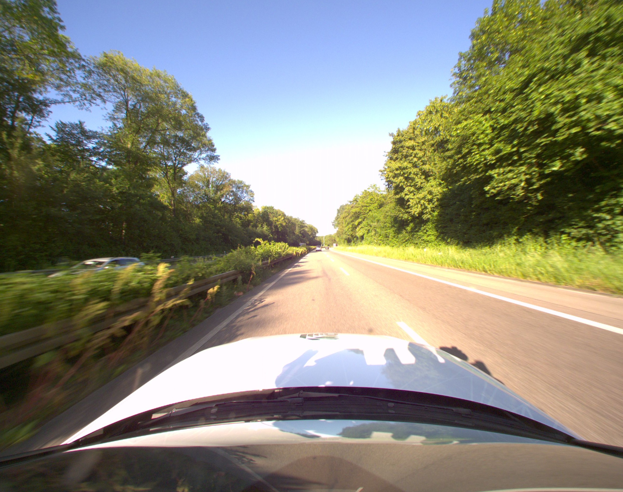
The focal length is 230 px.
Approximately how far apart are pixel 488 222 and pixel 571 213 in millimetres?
6119

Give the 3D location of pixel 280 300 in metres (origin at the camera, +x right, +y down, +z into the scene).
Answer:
(-0.99, 1.57, 6.60)

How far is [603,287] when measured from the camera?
687cm

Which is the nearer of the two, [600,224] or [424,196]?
[600,224]

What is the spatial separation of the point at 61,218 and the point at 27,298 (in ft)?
70.7

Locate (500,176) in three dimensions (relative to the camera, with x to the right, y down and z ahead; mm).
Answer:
(8492, -3113, 10736)

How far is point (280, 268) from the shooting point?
16160mm

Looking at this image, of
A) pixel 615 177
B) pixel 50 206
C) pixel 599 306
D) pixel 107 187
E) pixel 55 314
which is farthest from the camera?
pixel 107 187

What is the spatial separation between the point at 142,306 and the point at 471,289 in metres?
8.95

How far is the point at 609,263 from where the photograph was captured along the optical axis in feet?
25.9

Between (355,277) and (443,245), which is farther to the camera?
(443,245)

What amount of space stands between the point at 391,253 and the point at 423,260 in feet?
27.3

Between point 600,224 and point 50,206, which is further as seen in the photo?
point 50,206

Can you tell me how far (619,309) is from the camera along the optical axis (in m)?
5.20

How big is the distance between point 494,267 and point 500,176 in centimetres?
450

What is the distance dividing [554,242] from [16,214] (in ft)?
99.9

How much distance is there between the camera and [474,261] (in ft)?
42.3

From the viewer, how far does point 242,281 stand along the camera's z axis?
7784 millimetres

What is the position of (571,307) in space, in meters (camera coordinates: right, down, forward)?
(5.88, 1.44, 5.36)

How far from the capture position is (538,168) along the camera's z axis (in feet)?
32.4

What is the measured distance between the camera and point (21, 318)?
2327mm

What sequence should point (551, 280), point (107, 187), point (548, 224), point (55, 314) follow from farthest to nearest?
1. point (107, 187)
2. point (548, 224)
3. point (551, 280)
4. point (55, 314)

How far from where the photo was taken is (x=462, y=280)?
9.58 meters
